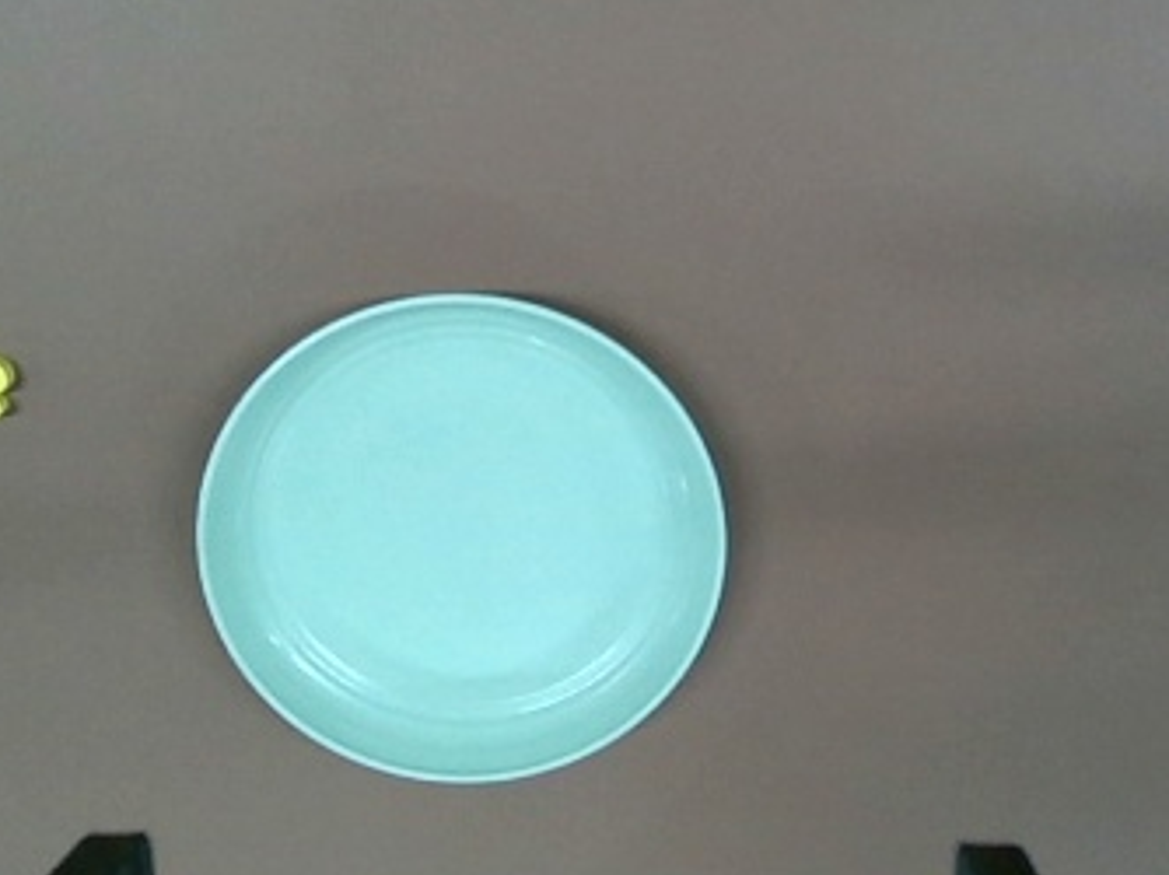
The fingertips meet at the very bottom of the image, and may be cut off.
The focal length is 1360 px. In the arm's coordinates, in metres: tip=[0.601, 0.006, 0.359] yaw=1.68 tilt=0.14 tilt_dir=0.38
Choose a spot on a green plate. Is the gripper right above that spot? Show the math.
Green plate: pixel (463, 537)
Going straight down, the gripper lands at: (581, 306)
Error right in the image ≈ -0.048 m
Error up in the image ≈ -0.090 m
Image right, in the arm's axes = (cos(yaw), sin(yaw)) = (cos(1.68), sin(1.68)) = (-0.109, 0.994)
Image up, in the arm's axes = (-sin(yaw), cos(yaw)) = (-0.994, -0.109)
Move = error right · image right + error up · image up = -0.048 · (-0.109, 0.994) + (-0.090) · (-0.994, -0.109) = (0.095, -0.038) m
Target = tip + move = (0.601, 0.006) + (0.095, -0.038) = (0.696, -0.032) m
Length of the move = √(0.095² + (-0.038)²) = 0.102 m
Lined up (within 0.02 m)? 0.102 ≥ 0.02, so no
